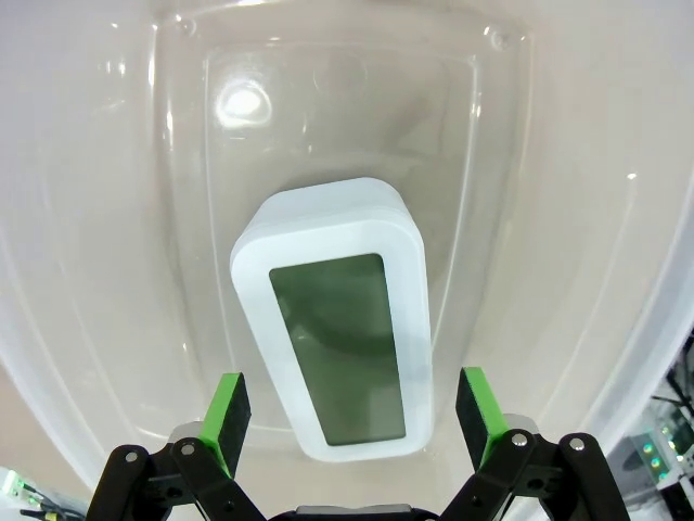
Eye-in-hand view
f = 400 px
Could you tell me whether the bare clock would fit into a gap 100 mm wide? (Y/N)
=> Y
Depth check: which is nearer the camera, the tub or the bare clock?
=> The bare clock is in front.
